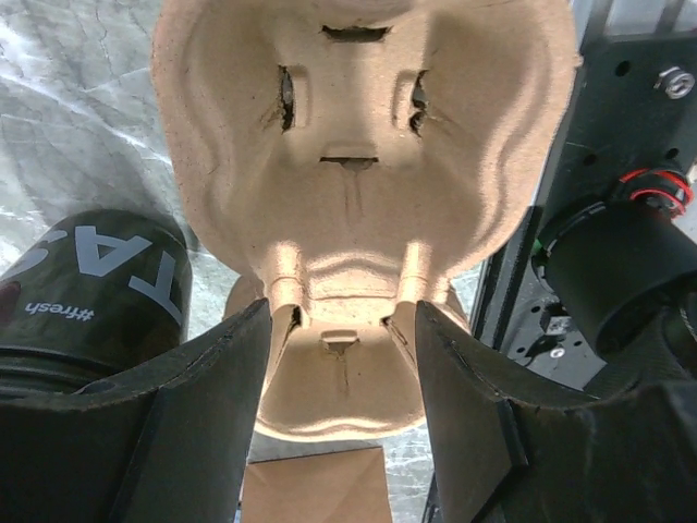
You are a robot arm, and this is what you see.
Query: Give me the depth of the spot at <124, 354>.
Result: 13.9 cm
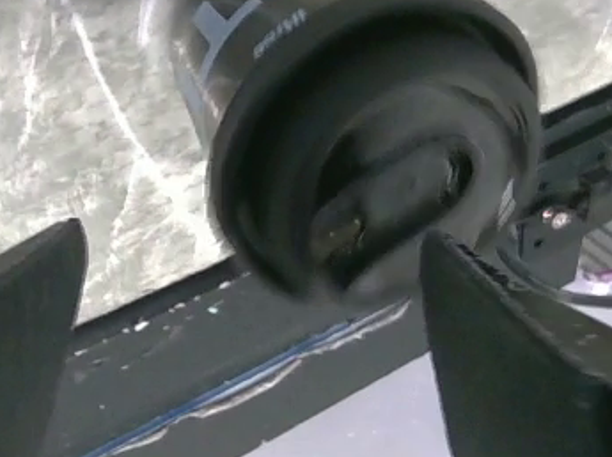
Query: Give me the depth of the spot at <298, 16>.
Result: 16.3 cm
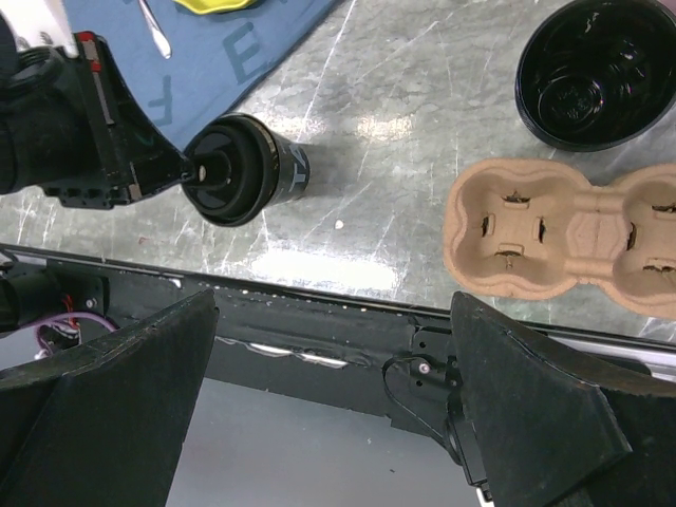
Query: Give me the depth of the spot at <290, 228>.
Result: 45.0 cm
